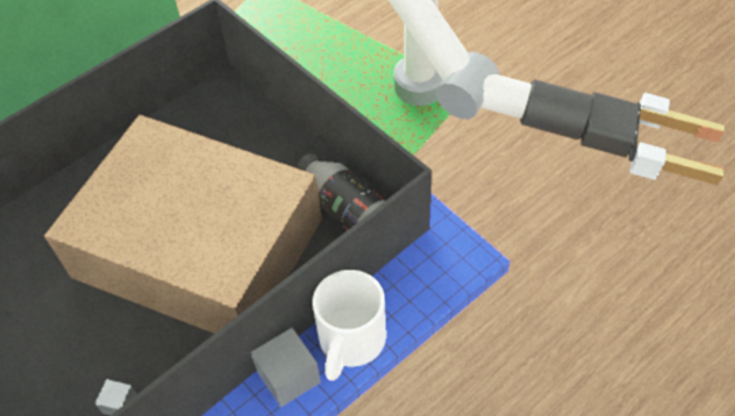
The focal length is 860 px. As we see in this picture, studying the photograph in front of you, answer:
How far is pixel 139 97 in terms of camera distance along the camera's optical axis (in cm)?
116.7

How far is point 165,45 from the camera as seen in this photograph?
3.750 feet

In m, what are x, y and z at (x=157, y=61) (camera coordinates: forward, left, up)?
(1.151, 0.271, 0.189)

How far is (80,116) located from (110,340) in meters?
0.296

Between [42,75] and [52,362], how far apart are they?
575mm

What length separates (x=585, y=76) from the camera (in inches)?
98.24

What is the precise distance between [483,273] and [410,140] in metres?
0.226

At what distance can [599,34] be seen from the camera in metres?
2.593

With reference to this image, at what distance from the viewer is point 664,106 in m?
1.010

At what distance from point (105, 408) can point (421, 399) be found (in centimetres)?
110.4

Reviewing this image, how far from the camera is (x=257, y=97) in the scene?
1213 mm

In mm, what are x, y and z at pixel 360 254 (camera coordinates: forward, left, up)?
(983, 8, -53)

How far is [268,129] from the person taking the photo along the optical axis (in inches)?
46.37

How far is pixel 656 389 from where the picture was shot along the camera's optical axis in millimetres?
1928

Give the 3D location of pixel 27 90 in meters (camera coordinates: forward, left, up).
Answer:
(1.395, 0.525, 0.182)

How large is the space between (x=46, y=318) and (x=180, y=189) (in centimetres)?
21.5

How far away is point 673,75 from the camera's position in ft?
8.162
